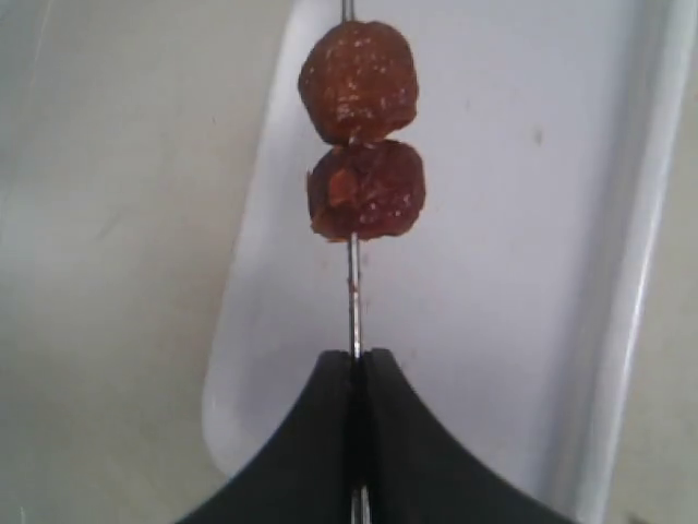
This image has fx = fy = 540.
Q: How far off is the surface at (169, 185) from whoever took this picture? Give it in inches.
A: 15
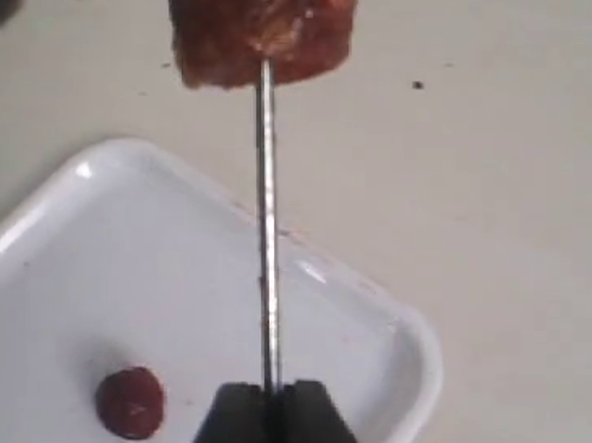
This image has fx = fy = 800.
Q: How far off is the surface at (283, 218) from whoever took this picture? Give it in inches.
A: 13
